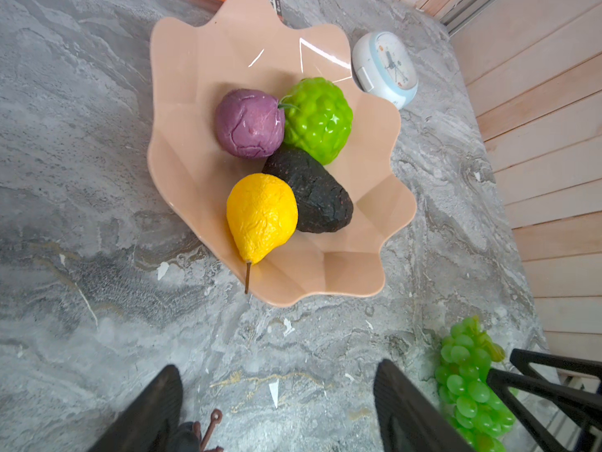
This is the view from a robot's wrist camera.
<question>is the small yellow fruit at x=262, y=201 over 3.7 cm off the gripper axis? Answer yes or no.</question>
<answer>no</answer>
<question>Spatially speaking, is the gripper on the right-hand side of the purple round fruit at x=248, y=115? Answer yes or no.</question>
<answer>yes</answer>
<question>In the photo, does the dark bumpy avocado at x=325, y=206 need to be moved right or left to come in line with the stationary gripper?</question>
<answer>left</answer>
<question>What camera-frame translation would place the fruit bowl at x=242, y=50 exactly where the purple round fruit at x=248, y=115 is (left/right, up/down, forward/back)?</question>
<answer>0.9 cm to the right / 6.8 cm down / 3.8 cm back</answer>
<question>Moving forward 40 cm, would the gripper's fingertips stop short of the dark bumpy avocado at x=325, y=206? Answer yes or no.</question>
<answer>no</answer>
